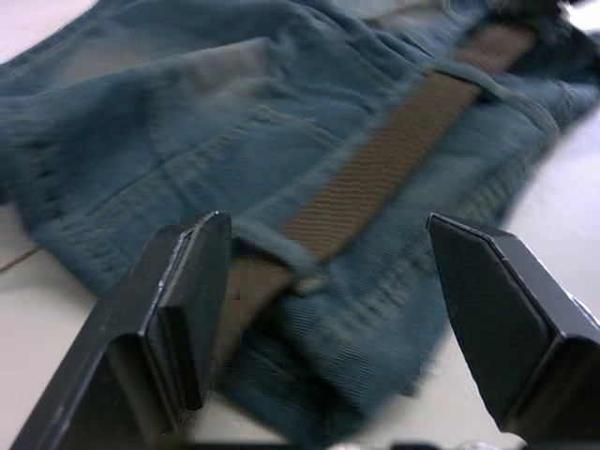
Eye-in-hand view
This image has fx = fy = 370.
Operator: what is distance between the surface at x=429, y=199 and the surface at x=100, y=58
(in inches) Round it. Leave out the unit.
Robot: 10
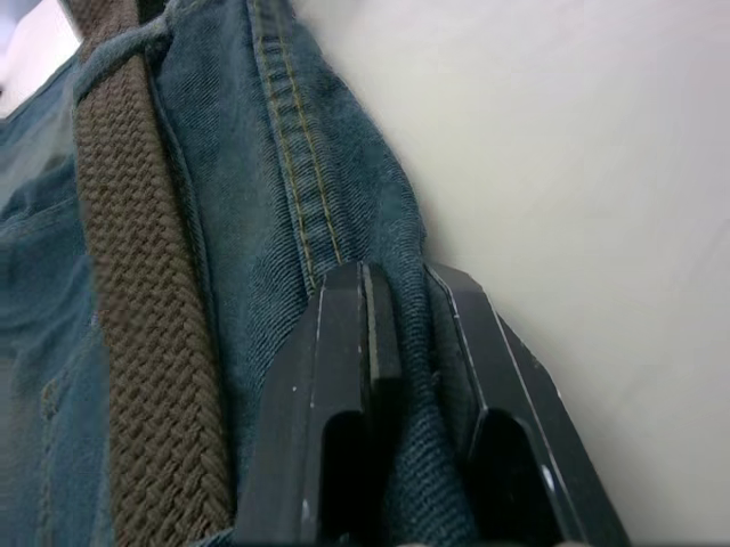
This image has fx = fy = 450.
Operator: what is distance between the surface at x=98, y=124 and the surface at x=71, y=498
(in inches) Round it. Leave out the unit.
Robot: 5
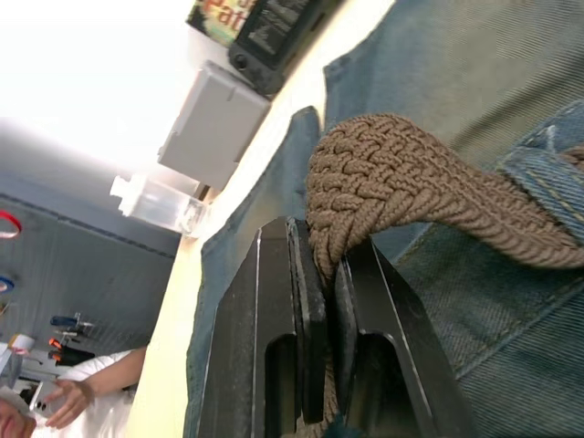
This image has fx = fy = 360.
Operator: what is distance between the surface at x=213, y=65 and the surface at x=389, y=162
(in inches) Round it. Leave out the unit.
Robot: 21
